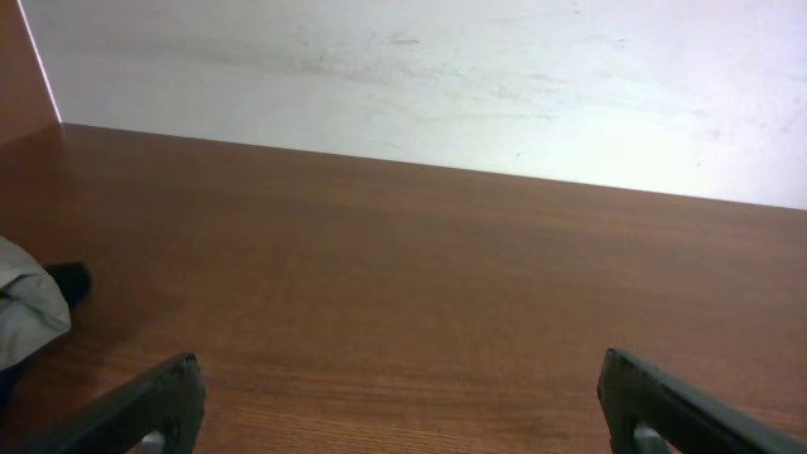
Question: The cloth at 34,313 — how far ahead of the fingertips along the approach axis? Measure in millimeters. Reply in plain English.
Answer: The gripper's remaining advance to be level with the cloth at 34,313 is 132 millimeters.

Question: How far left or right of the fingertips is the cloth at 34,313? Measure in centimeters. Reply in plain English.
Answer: To line the gripper up with the cloth at 34,313, it needs to move 23.1 centimeters left.

